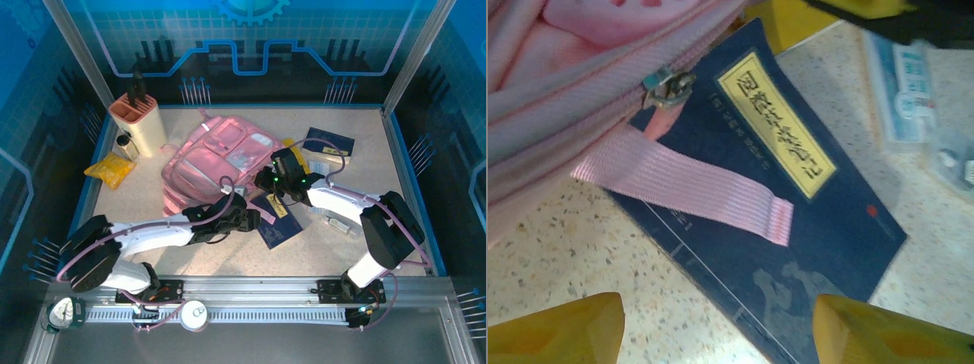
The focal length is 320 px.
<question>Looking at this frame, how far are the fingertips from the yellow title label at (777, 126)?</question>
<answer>0.134m from the fingertips.</answer>
